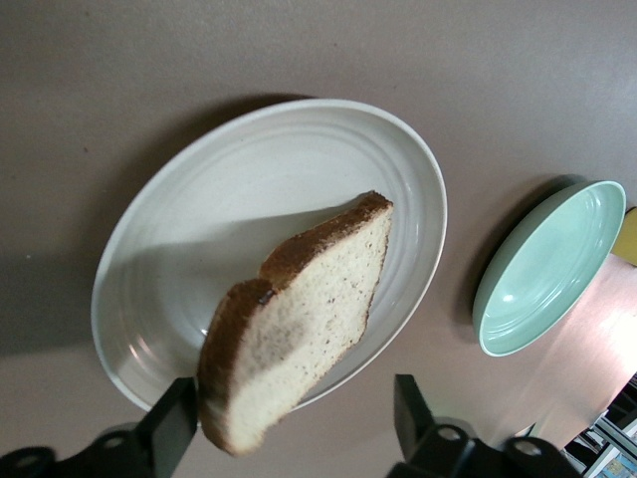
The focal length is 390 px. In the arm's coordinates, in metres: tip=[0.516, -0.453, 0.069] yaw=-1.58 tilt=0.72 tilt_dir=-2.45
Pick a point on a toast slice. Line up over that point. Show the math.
Toast slice: at (300, 319)
Going straight down, the gripper lands at: (284, 368)
Offset right in the image: about 0.011 m
Offset up in the image: about 0.022 m
Image right, in the arm's axes = (cos(yaw), sin(yaw)) = (cos(-1.58), sin(-1.58)) = (-0.009, -1.000)
Image up, in the arm's axes = (-sin(yaw), cos(yaw)) = (1.000, -0.009)
Move = offset right * image right + offset up * image up = 0.011 * (-0.009, -1.000) + 0.022 * (1.000, -0.009) = (0.022, -0.011) m
New position = tip + move = (0.516, -0.453) + (0.022, -0.011) = (0.538, -0.464) m
Length of the move = sqrt(0.022^2 + (-0.011)^2) = 0.025 m
Lined up already (within 0.02 m)? 0.025 >= 0.02, so no
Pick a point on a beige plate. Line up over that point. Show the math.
Beige plate: at (250, 179)
Going straight down, the gripper lands at: (284, 368)
Offset right in the image: about 0.013 m (as if seen from straight overhead; perspective puts the point's pixel left of the landing spot)
Offset up in the image: about 0.066 m
Image right, in the arm's axes = (cos(yaw), sin(yaw)) = (cos(-1.58), sin(-1.58)) = (-0.009, -1.000)
Image up, in the arm's axes = (-sin(yaw), cos(yaw)) = (1.000, -0.009)
Move = offset right * image right + offset up * image up = 0.013 * (-0.009, -1.000) + 0.066 * (1.000, -0.009) = (0.066, -0.014) m
New position = tip + move = (0.516, -0.453) + (0.066, -0.014) = (0.582, -0.467) m
Length of the move = sqrt(0.066^2 + (-0.014)^2) = 0.067 m
Lined up already (within 0.02 m)? 0.067 >= 0.02, so no
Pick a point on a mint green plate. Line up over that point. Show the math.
Mint green plate: at (552, 267)
Going straight down, the gripper lands at: (284, 368)
Offset right in the image: about 0.333 m
Offset up in the image: about -0.116 m (as if seen from straight overhead; perspective puts the point's pixel above the landing spot)
Image right, in the arm's axes = (cos(yaw), sin(yaw)) = (cos(-1.58), sin(-1.58)) = (-0.009, -1.000)
Image up, in the arm's axes = (-sin(yaw), cos(yaw)) = (1.000, -0.009)
Move = offset right * image right + offset up * image up = 0.333 * (-0.009, -1.000) + (-0.116) * (1.000, -0.009) = (-0.119, -0.332) m
New position = tip + move = (0.516, -0.453) + (-0.119, -0.332) = (0.397, -0.785) m
Length of the move = sqrt((-0.119)^2 + (-0.332)^2) = 0.353 m
Lined up already (within 0.02 m)? 0.353 >= 0.02, so no
